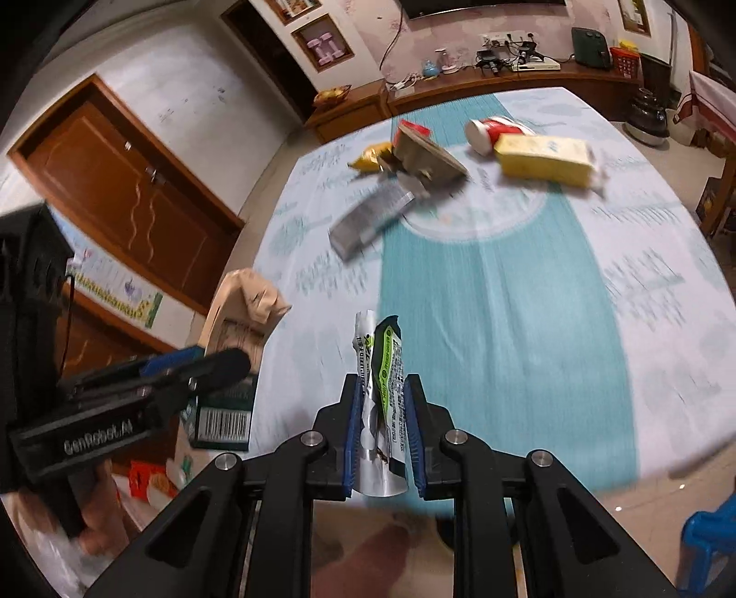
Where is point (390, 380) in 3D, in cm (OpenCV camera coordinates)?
(0.4, 2.6, 11.2)

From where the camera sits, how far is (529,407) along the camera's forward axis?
0.18 metres

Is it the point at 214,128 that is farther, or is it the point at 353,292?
the point at 214,128

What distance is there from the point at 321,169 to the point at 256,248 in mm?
1483

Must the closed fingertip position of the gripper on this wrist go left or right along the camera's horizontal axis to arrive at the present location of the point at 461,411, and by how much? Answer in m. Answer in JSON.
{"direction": "right", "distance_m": 0.061}

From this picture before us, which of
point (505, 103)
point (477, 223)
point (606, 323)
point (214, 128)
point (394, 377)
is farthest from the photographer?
point (214, 128)

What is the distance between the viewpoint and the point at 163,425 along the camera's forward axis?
8.2cm

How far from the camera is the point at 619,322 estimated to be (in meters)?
0.17

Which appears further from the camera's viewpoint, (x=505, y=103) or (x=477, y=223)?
(x=505, y=103)

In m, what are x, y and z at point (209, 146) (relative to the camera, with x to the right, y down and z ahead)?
(-1.420, -1.409, 1.722)

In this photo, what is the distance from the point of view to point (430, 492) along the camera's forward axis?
0.209 ft

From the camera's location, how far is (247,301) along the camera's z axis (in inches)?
5.70

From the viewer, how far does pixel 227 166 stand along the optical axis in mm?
1932

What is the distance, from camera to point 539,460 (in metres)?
0.06

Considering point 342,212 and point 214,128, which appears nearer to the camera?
point 342,212

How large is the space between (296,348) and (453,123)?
1.442ft

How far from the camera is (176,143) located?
1.43m

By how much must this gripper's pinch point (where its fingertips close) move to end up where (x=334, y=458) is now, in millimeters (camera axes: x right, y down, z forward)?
(-14, 2, -60)

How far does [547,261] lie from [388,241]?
6.98 inches

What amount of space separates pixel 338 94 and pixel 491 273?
1610 mm

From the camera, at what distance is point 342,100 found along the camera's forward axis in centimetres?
130.2

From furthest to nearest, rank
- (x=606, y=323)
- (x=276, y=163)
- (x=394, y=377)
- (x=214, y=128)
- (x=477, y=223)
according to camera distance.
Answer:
1. (x=276, y=163)
2. (x=214, y=128)
3. (x=477, y=223)
4. (x=606, y=323)
5. (x=394, y=377)

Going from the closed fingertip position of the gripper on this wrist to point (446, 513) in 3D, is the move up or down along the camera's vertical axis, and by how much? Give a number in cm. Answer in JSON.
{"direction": "down", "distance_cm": 11.2}

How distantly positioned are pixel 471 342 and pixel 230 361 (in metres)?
0.18

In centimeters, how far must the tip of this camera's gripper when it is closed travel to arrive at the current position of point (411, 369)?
11.3

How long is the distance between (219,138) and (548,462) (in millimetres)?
2749

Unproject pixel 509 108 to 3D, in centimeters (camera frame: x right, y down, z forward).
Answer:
(23.0, -36.9, 36.5)
